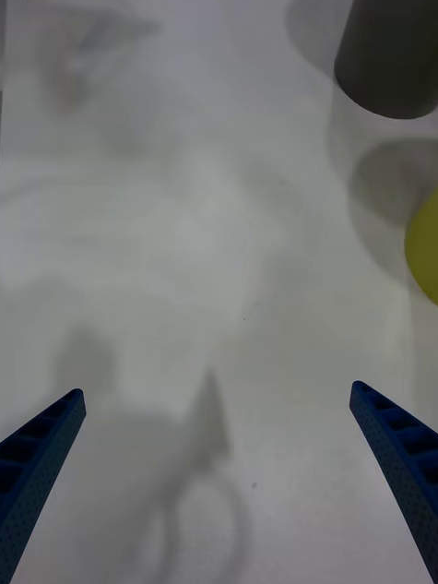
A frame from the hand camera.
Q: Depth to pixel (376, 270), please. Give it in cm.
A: 39.0 centimeters.
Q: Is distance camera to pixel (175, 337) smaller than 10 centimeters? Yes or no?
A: No.
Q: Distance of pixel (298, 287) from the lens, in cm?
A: 36.7 centimeters.
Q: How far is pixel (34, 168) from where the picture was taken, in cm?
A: 38.1 centimeters.
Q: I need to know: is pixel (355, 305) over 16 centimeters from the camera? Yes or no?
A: Yes.
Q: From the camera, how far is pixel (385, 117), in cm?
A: 48.8 centimeters.
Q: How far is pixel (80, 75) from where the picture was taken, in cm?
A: 44.4 centimeters.
